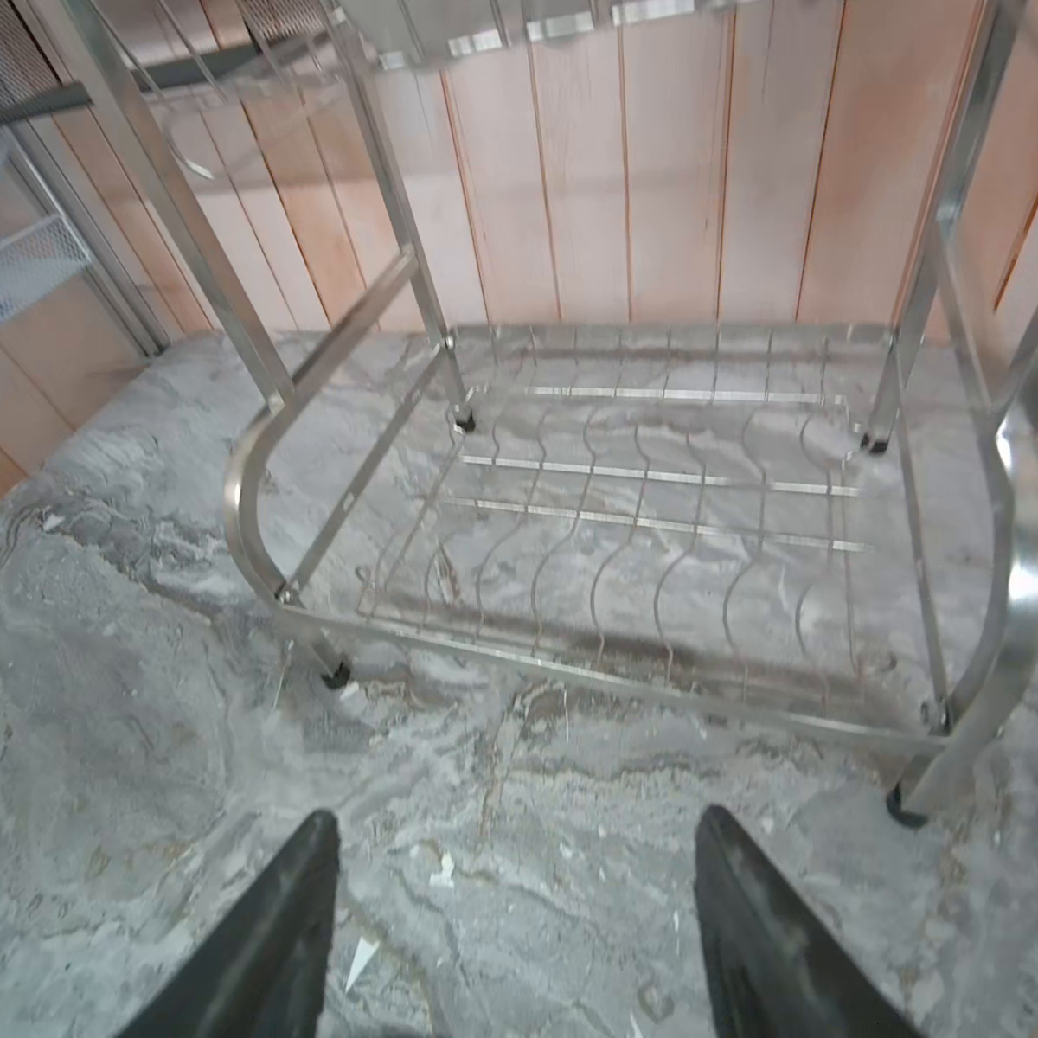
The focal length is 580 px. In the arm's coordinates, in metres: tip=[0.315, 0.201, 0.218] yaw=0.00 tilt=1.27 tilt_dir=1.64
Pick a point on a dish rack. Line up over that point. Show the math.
Dish rack: pixel (626, 509)
Where the gripper would land: (632, 1027)
Error right in the image ≈ 0.029 m
Error up in the image ≈ 0.271 m
Image right, in the arm's axes = (cos(yaw), sin(yaw)) = (cos(0.00), sin(0.00)) = (1.000, 0.000)
Image up, in the arm's axes = (-sin(yaw), cos(yaw)) = (0.000, 1.000)
Move = error right × image right + error up × image up = 0.029 × (1.000, 0.000) + 0.271 × (0.000, 1.000) = (0.029, 0.271) m
Target = tip + move = (0.315, 0.201) + (0.029, 0.271) = (0.344, 0.472) m
Distance to move = √(0.029² + 0.271²) = 0.273 m
Lined up before moving (within 0.02 m)? 0.273 ≥ 0.02, so no
